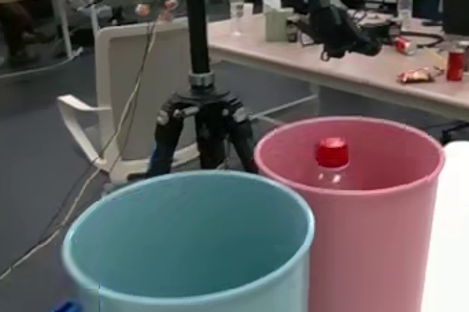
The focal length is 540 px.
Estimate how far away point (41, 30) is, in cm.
517.1
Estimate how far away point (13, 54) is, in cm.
493.9
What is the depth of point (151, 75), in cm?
191.4
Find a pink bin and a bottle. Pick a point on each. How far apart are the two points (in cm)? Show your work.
Pink bin: pixel (368, 259), depth ≈ 42.4 cm
Bottle: pixel (333, 155), depth ≈ 50.5 cm
Offset in the image plane ≈ 8.5 cm
Depth offset = 50.5 - 42.4 = 8.1 cm
Distance = sqrt(offset in the image plane^2 + depth offset^2) = sqrt(8.5^2 + 8.1^2) = 11.7 cm
